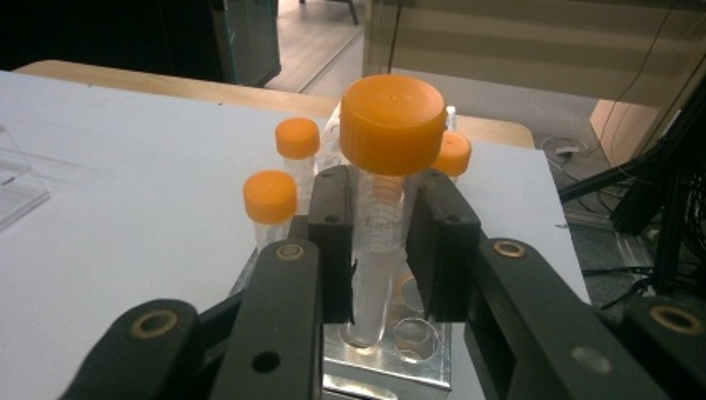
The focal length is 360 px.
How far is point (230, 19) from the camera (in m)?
1.542
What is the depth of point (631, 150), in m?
1.500
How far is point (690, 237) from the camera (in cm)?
119.5
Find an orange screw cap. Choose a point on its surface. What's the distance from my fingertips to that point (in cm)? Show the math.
Where the fingertips would meet: at (381, 221), depth ≈ 11.2 cm
Orange screw cap: at (297, 129), depth ≈ 17.3 cm
Ahead = object depth − fingertip depth = 17.3 − 11.2 = 6.1 cm
Right of the fingertips ≈ -3.5 cm
Down from the fingertips ≈ -4.0 cm
Straight-line distance = √(ahead² + right² + down²) = √(6.1² + (-3.5)² + (-4.0)²) = 8.1 cm
